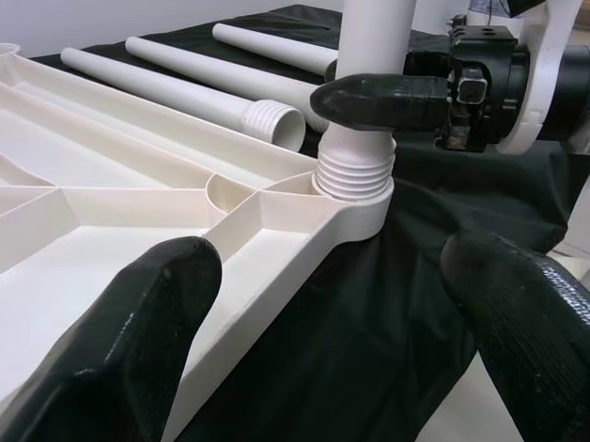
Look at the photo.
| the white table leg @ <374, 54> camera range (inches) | 6.9 |
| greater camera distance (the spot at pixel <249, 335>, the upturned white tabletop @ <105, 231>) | upturned white tabletop @ <105, 231> |
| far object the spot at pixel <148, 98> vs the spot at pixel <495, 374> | spot at pixel <148, 98> |
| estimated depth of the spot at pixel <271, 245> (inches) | 8.3 |
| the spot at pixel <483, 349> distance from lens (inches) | 3.2 |
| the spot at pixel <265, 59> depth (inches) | 19.7 |
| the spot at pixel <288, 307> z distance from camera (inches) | 8.0 |
